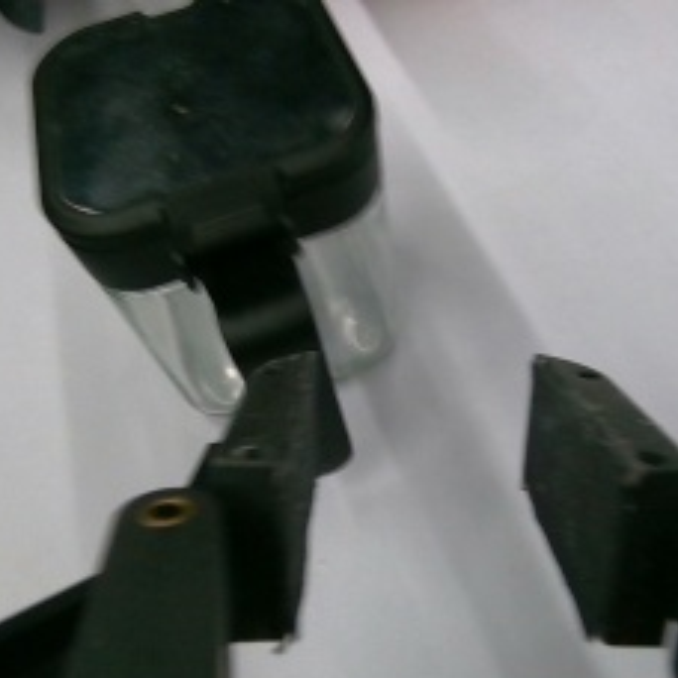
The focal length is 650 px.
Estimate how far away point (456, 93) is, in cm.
26.9
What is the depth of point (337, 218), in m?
0.137
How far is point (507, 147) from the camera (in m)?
0.249
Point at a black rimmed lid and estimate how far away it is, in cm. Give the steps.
Pixel: (209, 135)
Opposite edges: (42, 178), (367, 89)
Span in pixels = √((367 − 42)² + (178 − 89)²) = 337 px
Real span ≈ 7.1 cm
Distance from the camera = focal length × real span / span in pixels = 650 × 7.1 / 337 = 13.7 cm
